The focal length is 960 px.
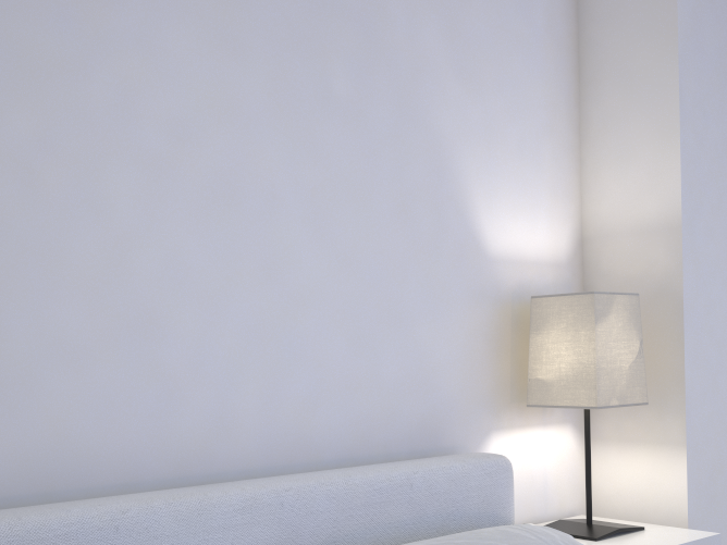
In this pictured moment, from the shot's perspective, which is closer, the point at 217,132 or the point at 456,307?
the point at 217,132

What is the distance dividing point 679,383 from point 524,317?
1.39 ft

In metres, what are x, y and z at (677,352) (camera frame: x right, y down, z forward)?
(0.79, 0.20, 2.44)

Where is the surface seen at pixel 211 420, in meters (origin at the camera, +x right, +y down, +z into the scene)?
(-0.29, 0.29, 1.85)

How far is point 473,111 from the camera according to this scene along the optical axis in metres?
2.42

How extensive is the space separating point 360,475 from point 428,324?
495 millimetres

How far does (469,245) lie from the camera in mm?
2372

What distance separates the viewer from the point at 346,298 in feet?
6.89

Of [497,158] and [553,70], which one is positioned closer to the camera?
[497,158]

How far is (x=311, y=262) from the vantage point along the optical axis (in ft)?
6.71

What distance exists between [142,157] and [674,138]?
138cm

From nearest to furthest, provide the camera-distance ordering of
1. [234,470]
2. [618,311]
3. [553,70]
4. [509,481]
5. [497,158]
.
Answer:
[234,470], [509,481], [618,311], [497,158], [553,70]

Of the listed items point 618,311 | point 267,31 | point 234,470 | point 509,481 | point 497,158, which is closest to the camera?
point 234,470

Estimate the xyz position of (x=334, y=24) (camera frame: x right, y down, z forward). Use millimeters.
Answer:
(-63, -532, 2141)

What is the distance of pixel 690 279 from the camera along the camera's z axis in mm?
2464

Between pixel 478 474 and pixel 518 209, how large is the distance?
29.5 inches

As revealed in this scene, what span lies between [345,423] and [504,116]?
92cm

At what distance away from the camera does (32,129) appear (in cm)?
167

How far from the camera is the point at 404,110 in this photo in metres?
2.26

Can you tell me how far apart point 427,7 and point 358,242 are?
611 millimetres

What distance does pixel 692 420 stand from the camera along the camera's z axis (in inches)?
95.7

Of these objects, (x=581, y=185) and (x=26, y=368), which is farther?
(x=581, y=185)

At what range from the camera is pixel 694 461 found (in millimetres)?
2425
